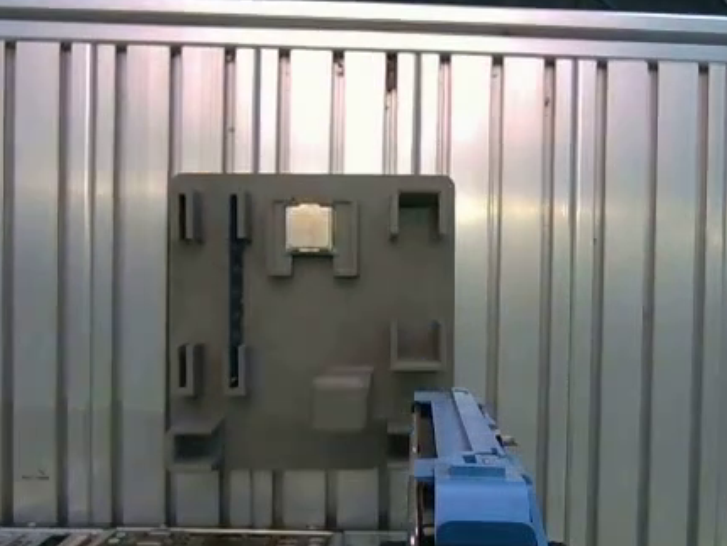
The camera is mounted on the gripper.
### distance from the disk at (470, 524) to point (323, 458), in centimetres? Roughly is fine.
Measured point to point, the disk at (470, 524) and point (323, 458) are 40 centimetres apart.

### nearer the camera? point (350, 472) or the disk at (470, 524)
Comparing point (350, 472) with the disk at (470, 524), the nearer to the camera is the disk at (470, 524).

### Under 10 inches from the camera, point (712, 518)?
Nope

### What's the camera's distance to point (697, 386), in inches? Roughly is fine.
The range from the camera to point (697, 386) is 19 inches.

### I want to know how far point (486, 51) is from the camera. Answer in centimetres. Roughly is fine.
Along the camera's viewing axis, point (486, 51) is 51 centimetres out.

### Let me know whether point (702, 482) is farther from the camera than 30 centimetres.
Yep

